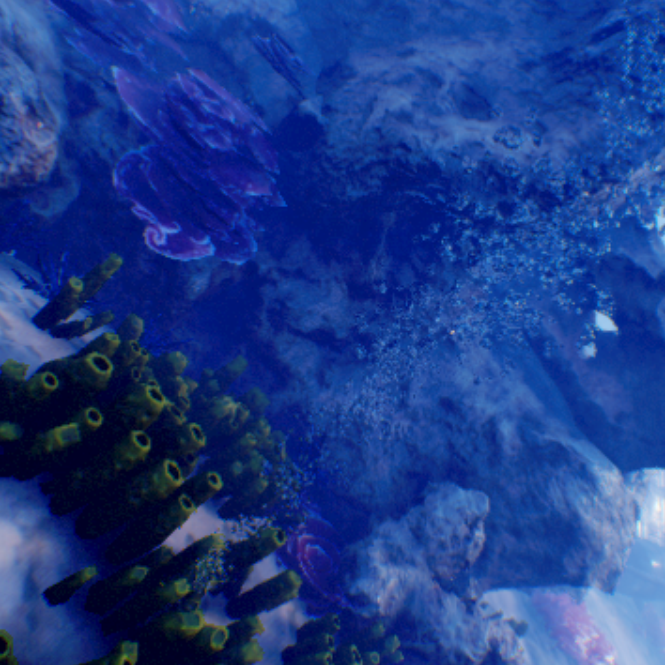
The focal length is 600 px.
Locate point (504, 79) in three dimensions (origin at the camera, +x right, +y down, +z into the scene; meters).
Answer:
(1.96, -2.87, 6.47)

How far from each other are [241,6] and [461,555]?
7.05 m

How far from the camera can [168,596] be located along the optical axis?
336cm

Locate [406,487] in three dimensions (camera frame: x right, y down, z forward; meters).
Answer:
(0.85, 1.68, 6.63)

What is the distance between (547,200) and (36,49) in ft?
16.3

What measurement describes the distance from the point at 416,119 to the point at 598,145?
1.87m

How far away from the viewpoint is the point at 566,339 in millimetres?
7690

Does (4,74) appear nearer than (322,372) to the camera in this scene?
Yes

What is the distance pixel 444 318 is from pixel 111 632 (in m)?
4.73

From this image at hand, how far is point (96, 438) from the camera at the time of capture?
369 cm

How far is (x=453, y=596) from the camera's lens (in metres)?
5.89

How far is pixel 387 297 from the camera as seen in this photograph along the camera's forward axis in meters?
6.97

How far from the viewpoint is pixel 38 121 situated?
5.05m

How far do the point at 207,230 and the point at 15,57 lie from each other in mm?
1983

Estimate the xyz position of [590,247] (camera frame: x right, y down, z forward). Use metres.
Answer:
(3.16, -1.05, 6.93)

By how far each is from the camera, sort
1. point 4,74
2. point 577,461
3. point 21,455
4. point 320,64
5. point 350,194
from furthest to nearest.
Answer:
point 320,64
point 577,461
point 350,194
point 4,74
point 21,455

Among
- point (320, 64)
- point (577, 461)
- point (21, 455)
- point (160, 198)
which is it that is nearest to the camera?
point (21, 455)

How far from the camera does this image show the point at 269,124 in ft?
23.6

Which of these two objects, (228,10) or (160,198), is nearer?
(160,198)

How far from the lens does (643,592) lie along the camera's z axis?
14944 millimetres

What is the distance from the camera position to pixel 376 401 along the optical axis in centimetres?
680

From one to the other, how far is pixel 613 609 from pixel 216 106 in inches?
583
